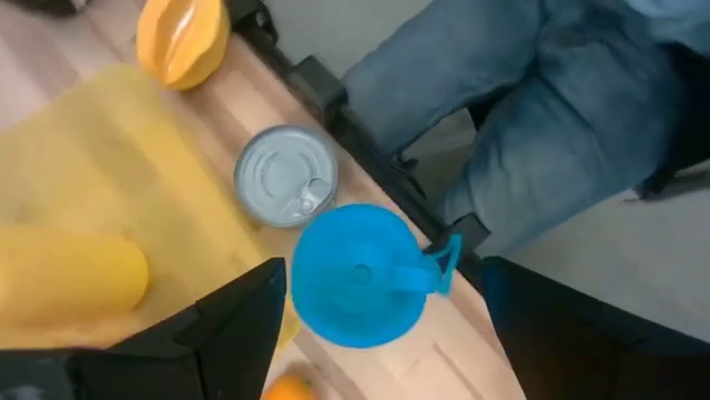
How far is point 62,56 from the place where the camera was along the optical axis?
0.360m

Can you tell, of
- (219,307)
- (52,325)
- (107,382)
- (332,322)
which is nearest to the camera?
(107,382)

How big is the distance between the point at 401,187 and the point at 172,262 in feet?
0.698

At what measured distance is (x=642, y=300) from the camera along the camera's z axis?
3.109 feet

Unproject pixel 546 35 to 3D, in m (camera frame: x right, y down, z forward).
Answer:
(0.273, -0.242, 0.514)

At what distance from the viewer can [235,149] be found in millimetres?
333

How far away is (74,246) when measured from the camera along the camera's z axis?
0.236 m

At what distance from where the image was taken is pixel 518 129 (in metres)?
0.527

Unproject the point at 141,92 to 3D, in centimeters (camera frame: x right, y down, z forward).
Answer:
(-21.0, -10.7, 34.7)

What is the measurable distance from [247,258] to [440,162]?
74.7cm

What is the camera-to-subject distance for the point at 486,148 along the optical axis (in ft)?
1.811

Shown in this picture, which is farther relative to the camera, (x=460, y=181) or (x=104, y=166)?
(x=460, y=181)

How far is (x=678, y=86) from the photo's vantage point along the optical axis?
47.7 centimetres

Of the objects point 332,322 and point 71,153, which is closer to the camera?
point 332,322

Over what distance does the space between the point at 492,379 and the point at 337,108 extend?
0.252m

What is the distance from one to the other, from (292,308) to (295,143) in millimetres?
137

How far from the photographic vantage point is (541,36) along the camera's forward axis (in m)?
0.517

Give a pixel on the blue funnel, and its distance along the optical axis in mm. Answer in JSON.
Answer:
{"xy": [357, 273], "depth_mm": 125}
